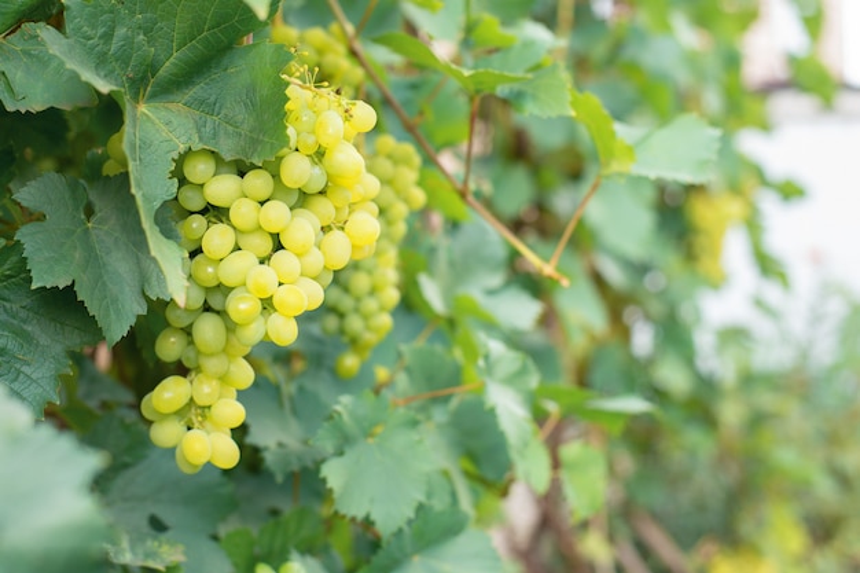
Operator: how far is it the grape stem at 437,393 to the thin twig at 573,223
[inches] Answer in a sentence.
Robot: The distance from the grape stem at 437,393 to the thin twig at 573,223 is 6.3 inches.
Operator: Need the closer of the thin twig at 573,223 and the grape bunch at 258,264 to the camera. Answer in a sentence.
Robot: Between the thin twig at 573,223 and the grape bunch at 258,264, the one more in the foreground is the grape bunch.
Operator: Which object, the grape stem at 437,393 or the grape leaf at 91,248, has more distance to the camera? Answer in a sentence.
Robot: Between the grape leaf at 91,248 and the grape stem at 437,393, the one that lies farther from the camera is the grape stem.
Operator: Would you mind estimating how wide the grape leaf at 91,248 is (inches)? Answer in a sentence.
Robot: The span of the grape leaf at 91,248 from edge to edge is 3.3 inches.
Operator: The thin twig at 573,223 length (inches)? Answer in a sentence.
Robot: From one end to the other, the thin twig at 573,223 is roughly 2.9 inches.
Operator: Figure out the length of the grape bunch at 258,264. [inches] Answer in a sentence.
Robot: The estimated length of the grape bunch at 258,264 is 7.8 inches.
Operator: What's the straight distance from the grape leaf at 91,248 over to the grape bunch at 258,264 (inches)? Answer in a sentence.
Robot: The straight-line distance between the grape leaf at 91,248 and the grape bunch at 258,264 is 3.4 inches.
